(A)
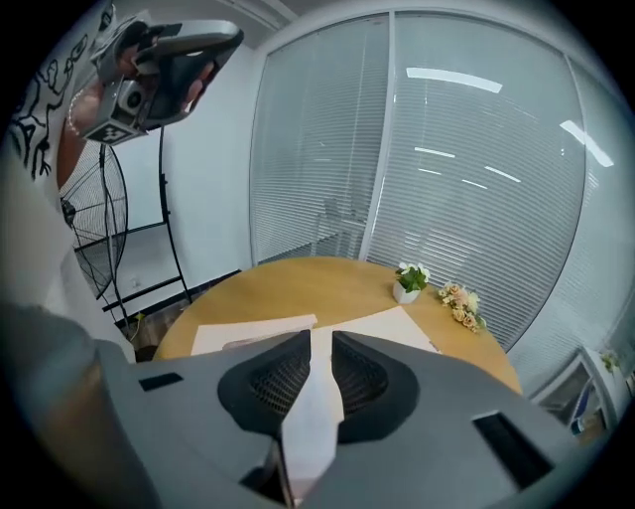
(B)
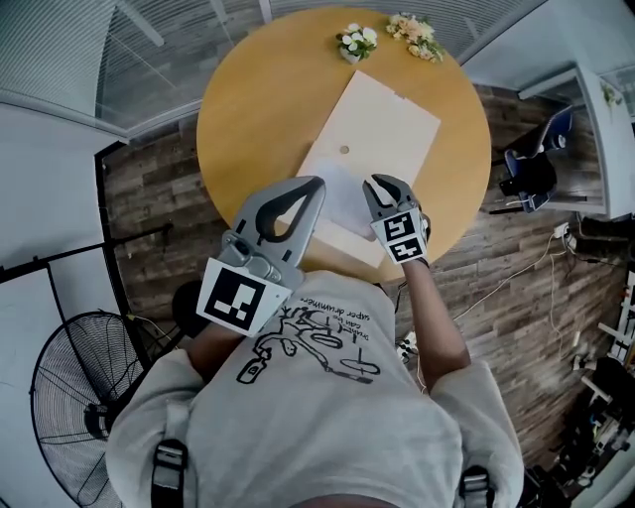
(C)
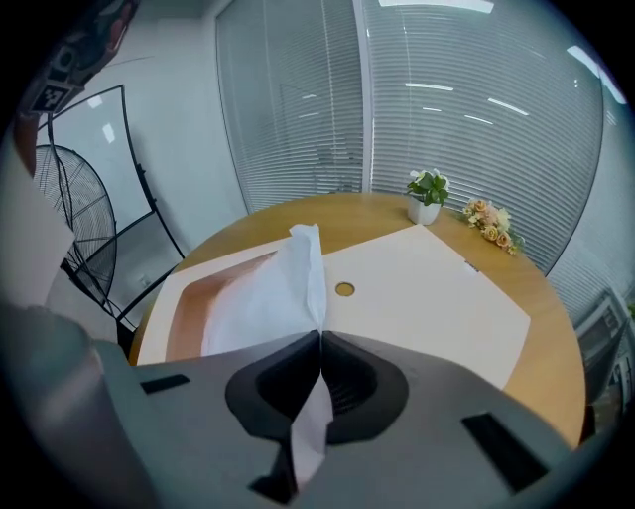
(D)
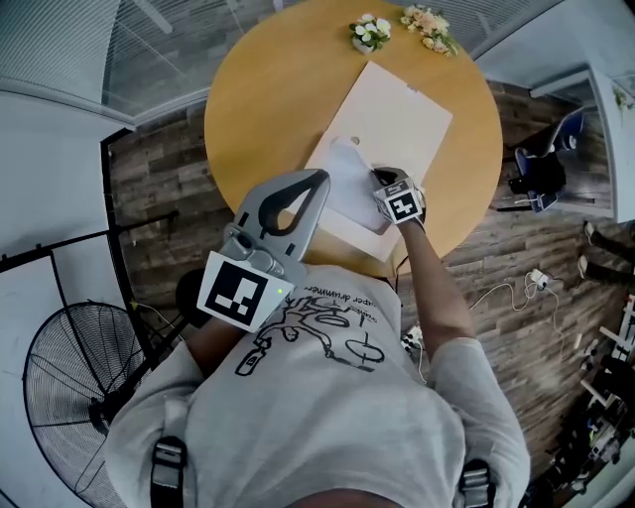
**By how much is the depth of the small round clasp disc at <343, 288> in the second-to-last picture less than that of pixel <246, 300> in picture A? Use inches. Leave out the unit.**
6.5

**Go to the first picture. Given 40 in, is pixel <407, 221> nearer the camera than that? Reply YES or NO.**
YES.

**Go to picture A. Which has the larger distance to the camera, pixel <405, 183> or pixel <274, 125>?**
pixel <274, 125>

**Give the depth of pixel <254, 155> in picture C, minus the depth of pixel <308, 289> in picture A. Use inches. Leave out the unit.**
21.3

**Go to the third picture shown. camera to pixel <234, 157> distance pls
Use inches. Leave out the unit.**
44.5

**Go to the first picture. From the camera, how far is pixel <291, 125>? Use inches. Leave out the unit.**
36.1

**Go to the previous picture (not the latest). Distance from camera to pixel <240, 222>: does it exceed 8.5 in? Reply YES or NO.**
YES.

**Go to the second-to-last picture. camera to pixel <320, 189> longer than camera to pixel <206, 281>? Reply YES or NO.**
YES.

